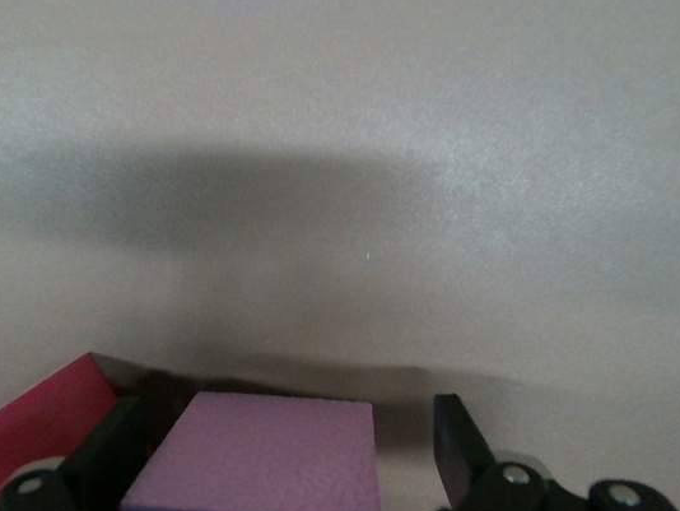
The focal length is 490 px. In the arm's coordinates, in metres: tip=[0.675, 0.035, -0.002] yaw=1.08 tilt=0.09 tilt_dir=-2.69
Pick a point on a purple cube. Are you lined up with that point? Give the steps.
Purple cube: pixel (257, 469)
Spot straight below the gripper: (290, 401)
Offset right in the picture ≈ -0.004 m
Offset up in the picture ≈ -0.002 m
Picture right, in the arm's axes = (cos(yaw), sin(yaw)) = (cos(1.08), sin(1.08)) = (0.471, 0.882)
Picture up, in the arm's axes = (-sin(yaw), cos(yaw)) = (-0.882, 0.471)
Move = offset right × picture right + offset up × picture up = -0.004 × (0.471, 0.882) + (-0.002) × (-0.882, 0.471) = (0.000, -0.004) m
Goal = tip + move = (0.675, 0.035) + (0.000, -0.004) = (0.675, 0.031) m
Distance to move = √(0.000² + (-0.004)²) = 0.004 m
Lined up (within 0.02 m)? 0.004 < 0.02, so yes
